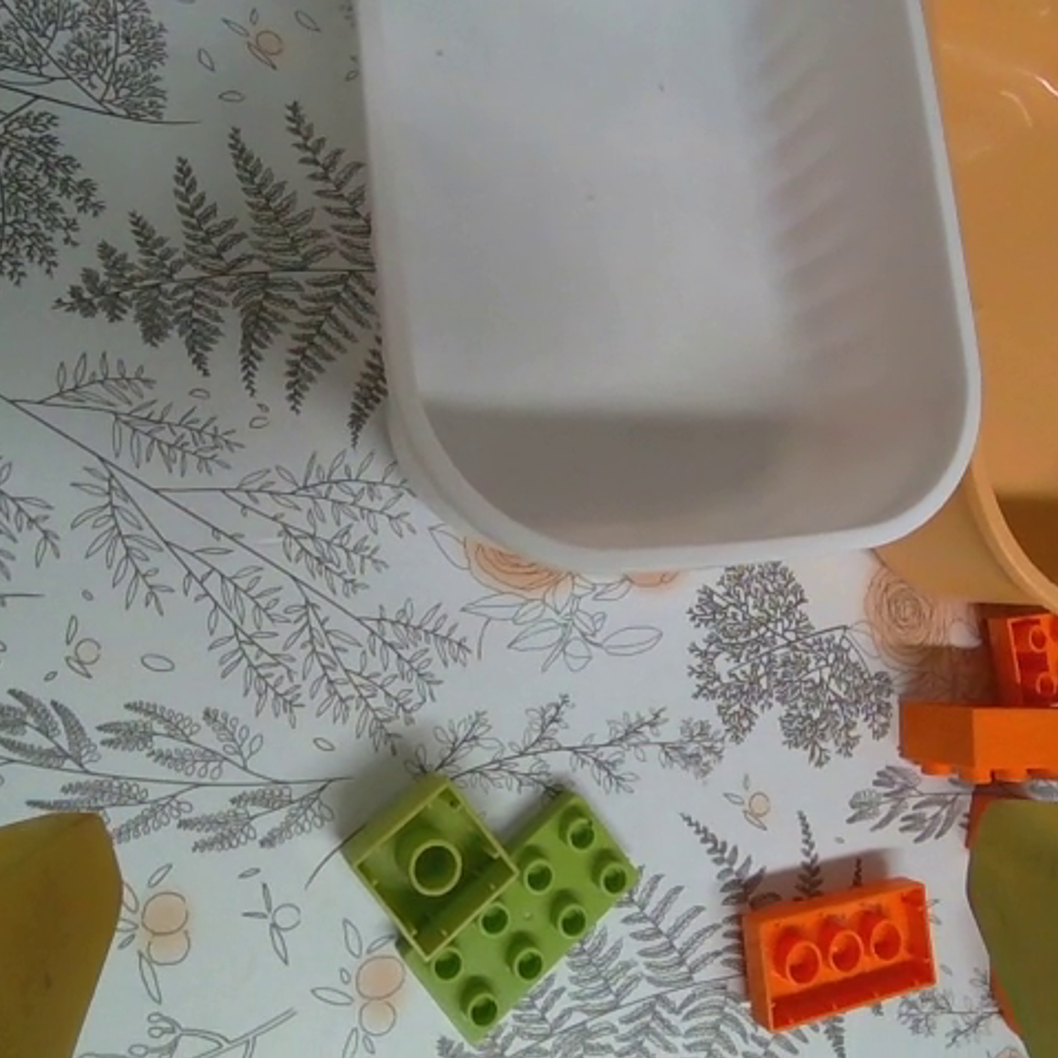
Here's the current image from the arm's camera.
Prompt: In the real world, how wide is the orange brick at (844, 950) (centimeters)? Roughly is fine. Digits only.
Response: 3

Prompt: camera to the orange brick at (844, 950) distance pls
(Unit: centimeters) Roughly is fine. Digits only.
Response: 27

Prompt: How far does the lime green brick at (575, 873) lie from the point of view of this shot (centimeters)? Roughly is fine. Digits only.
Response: 24

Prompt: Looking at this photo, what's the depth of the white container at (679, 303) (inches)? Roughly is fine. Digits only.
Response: 11

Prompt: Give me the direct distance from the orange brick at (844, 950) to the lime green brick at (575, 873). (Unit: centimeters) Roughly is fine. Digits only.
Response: 10

